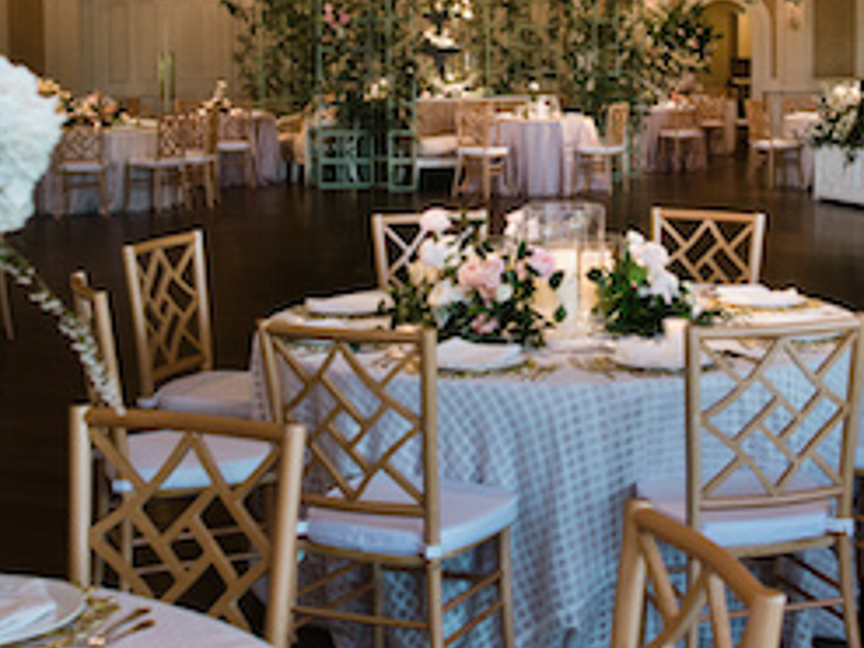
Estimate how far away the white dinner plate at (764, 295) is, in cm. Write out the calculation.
Edges: (713, 293), (804, 300)
True size ~ 26.4 cm
Apparent size = sqrt((804 - 713)**2 + (300 - 293)**2) = 91 px
Focal length ~ 1610 px
Depth = focal length * true size / apparent size = 1610 * 26.4 / 91 = 467.1 cm
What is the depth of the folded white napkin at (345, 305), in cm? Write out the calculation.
Edges: (302, 308), (389, 299)
True size ~ 24.5 cm
Apparent size = sqrt((389 - 302)**2 + (308 - 299)**2) = 87 px
Depth = focal length * true size / apparent size = 1610 * 24.5 / 87 = 453.4 cm
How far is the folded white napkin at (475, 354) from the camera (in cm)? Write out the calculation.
Edges: (436, 353), (524, 361)
True size ~ 21.3 cm
Apparent size = sqrt((524 - 436)**2 + (361 - 353)**2) = 88 px
Depth = focal length * true size / apparent size = 1610 * 21.3 / 88 = 389.7 cm
